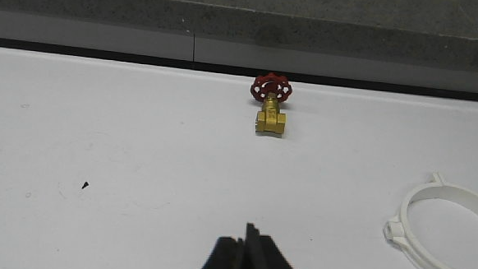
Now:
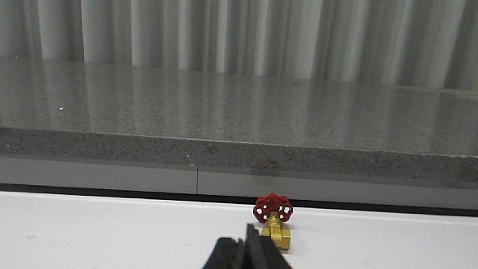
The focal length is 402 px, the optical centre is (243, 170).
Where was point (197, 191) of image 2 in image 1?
[193, 58]
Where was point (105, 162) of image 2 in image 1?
[92, 21]
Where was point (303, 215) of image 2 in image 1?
[302, 93]
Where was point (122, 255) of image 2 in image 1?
[118, 132]
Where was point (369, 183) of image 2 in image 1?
[376, 61]
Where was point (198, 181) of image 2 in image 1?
[194, 48]
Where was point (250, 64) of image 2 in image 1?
out of view
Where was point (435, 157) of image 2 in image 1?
[453, 39]
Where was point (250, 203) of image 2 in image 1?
[248, 75]
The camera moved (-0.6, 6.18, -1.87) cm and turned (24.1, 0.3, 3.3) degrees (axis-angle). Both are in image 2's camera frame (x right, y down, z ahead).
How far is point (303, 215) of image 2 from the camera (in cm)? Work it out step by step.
In image 1: (302, 93)
Lens distortion: small
Without the rotation = (302, 93) rotated by (-24.1, -0.3, -3.3) degrees = (301, 261)
Parallax in y = 261 − 215 = 46 px
Pixels from centre = 261 − 170 = 91 px
Depth = (focal length × move down − pixels from centre × move ahead) / parallax = (402 × 6.18 − 91 × (-1.87)) / 46 = (2484.36 − (-170.17)) / 46 = 2654.53 / 46 = 57.7 cm
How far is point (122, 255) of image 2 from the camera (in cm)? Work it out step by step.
In image 1: (118, 132)
Lens distortion: small
Without the rotation = (118, 132) rotated by (-24.1, -0.3, -3.3) degrees = (112, 314)
Parallax in y = 314 − 255 = 59 px
Pixels from centre = 314 − 170 = 144 px
Depth = (focal length × move down − pixels from centre × move ahead) / parallax = (402 × 6.18 − 144 × (-1.87)) / 59 = (2484.36 − (-269.28)) / 59 = 2753.64 / 59 = 46.7 cm
